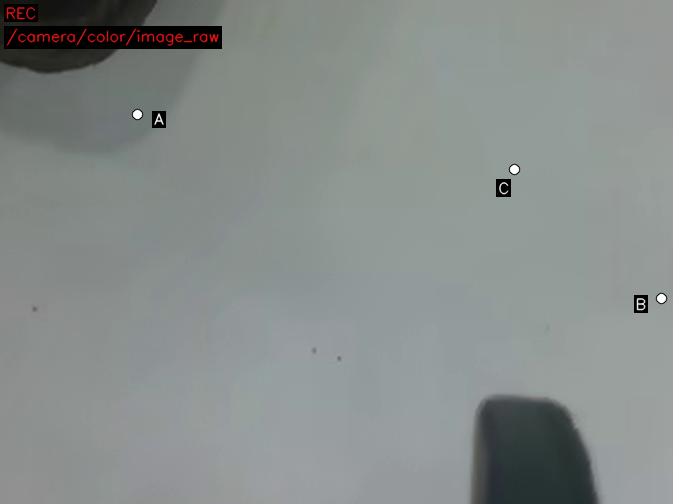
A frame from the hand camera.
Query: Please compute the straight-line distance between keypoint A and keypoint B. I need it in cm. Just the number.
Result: 21.4
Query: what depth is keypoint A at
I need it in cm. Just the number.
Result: 56.6
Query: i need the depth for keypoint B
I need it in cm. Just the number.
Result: 55.8
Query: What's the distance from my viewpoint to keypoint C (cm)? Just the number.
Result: 56.8
